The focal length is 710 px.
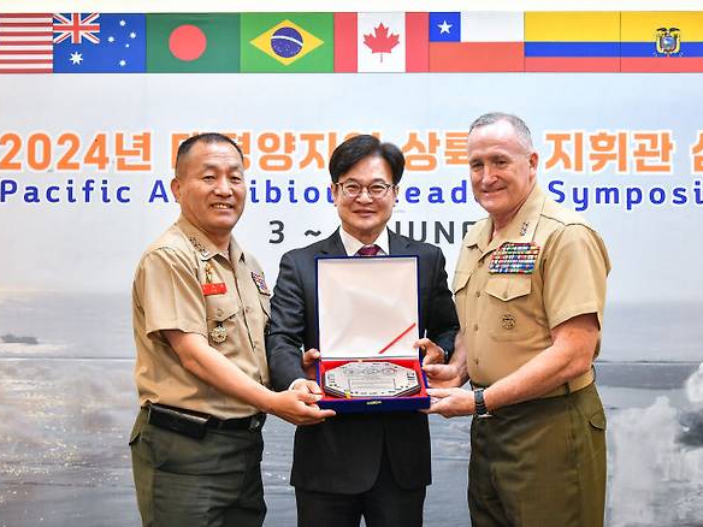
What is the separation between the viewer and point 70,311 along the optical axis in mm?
3718

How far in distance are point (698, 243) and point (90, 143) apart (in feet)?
10.4

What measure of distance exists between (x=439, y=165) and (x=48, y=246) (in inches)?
81.6

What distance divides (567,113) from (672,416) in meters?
1.65

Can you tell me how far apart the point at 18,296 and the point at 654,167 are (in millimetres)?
3348

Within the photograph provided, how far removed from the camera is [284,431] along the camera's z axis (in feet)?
12.2

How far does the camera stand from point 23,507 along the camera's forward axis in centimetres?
378

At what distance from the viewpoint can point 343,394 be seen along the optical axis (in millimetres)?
2059

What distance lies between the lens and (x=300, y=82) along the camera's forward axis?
145 inches

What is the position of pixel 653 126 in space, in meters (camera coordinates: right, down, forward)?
(1.55, -0.70, 3.64)

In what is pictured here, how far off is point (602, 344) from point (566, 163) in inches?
37.5

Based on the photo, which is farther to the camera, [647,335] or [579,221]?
[647,335]

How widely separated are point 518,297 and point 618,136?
1.80m

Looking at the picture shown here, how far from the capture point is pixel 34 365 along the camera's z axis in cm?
373

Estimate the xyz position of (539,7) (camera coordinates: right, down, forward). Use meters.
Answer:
(0.97, -1.32, 3.68)

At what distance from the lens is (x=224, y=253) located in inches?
96.8

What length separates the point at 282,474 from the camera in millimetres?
3727

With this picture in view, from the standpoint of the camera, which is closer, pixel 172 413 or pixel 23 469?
pixel 172 413

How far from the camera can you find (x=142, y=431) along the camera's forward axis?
7.70 ft

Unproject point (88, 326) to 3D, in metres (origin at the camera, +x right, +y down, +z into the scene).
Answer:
(-1.36, 0.33, 3.72)

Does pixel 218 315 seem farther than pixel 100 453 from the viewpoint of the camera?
No
